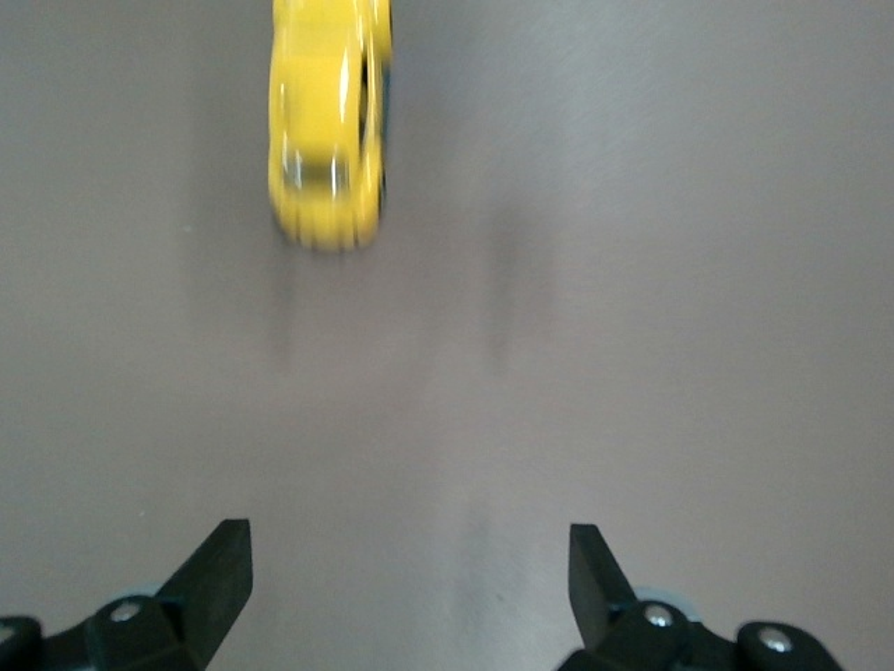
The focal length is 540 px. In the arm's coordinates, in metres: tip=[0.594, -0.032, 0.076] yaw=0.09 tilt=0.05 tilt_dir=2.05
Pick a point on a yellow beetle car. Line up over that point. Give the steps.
Yellow beetle car: at (330, 62)
Where the gripper would land: (428, 458)
Offset right in the image: about -0.027 m
Offset up in the image: about 0.149 m
Image right, in the arm's axes = (cos(yaw), sin(yaw)) = (cos(0.09), sin(0.09)) = (0.996, 0.090)
Image up, in the arm's axes = (-sin(yaw), cos(yaw)) = (-0.090, 0.996)
Move = offset right * image right + offset up * image up = -0.027 * (0.996, 0.090) + 0.149 * (-0.090, 0.996) = (-0.040, 0.146) m
Goal = tip + move = (0.594, -0.032) + (-0.040, 0.146) = (0.554, 0.114) m
Distance to move = sqrt((-0.040)^2 + 0.146^2) = 0.151 m
Already lined up (within 0.02 m)? 0.151 >= 0.02, so no
